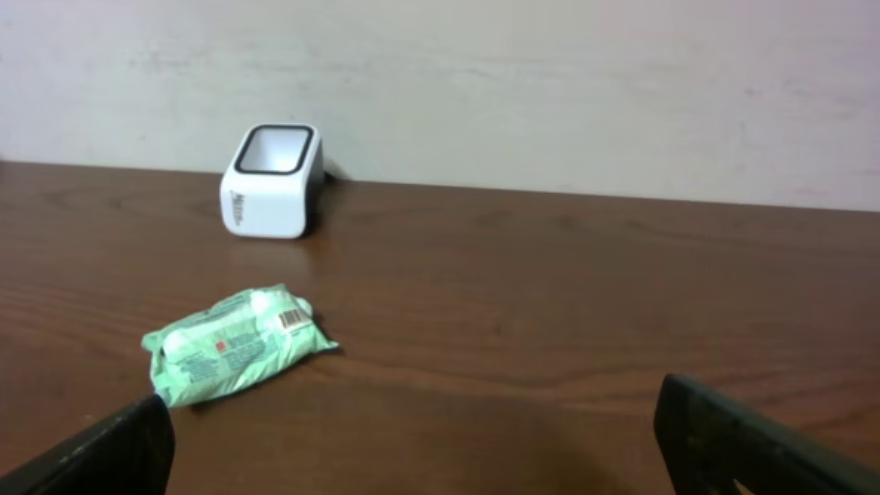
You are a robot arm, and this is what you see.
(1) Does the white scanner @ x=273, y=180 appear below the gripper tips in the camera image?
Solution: Nope
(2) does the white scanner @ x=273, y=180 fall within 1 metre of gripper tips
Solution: Yep
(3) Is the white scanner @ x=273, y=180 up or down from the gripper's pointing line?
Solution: Down
